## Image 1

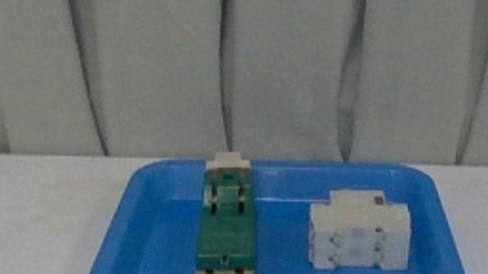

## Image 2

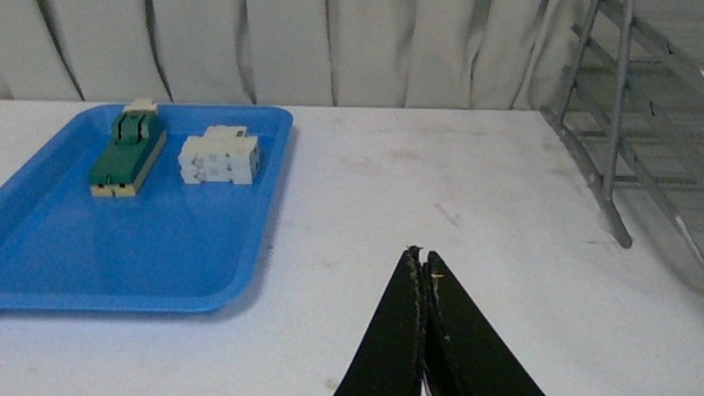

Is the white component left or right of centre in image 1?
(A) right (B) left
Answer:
(A) right
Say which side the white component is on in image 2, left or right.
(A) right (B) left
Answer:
(B) left
